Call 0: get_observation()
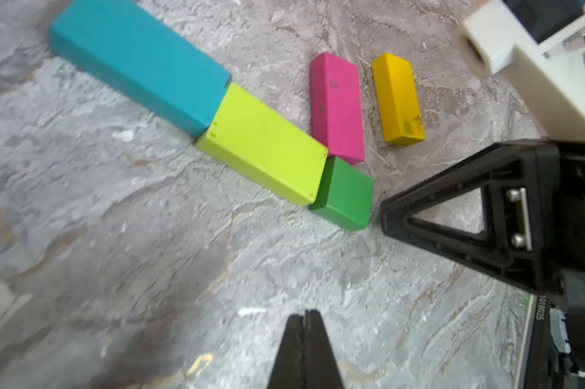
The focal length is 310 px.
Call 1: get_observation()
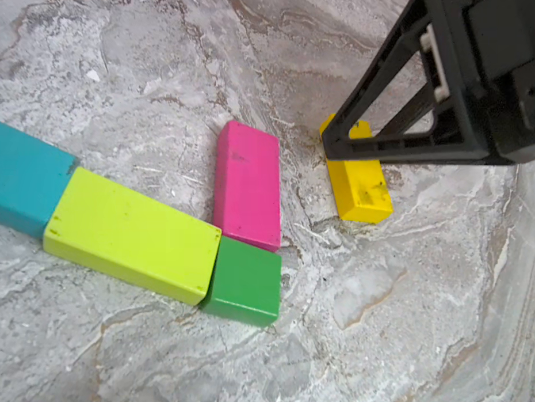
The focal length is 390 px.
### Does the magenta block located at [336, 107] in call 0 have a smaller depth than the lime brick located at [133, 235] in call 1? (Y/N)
N

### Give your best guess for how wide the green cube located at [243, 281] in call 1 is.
30 mm

